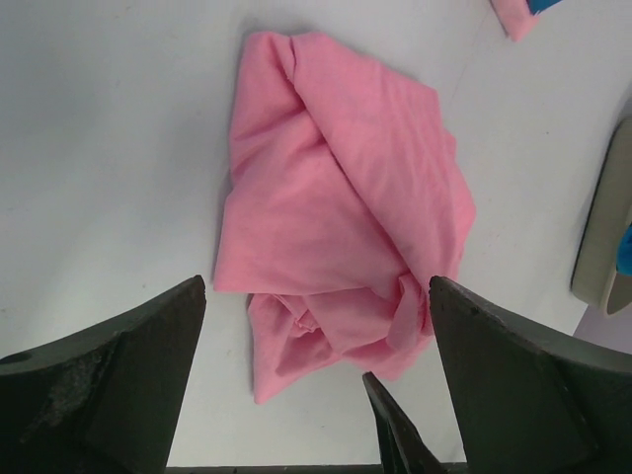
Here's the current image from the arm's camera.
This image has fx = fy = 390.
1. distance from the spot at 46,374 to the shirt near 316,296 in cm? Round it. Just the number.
22
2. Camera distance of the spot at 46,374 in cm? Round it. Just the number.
6
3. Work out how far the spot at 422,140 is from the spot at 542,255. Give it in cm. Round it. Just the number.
39
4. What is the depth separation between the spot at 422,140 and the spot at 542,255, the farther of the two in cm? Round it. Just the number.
29
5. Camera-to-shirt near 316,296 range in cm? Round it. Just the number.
28
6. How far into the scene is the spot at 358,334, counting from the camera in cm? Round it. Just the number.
31
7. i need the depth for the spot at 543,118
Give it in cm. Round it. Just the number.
44
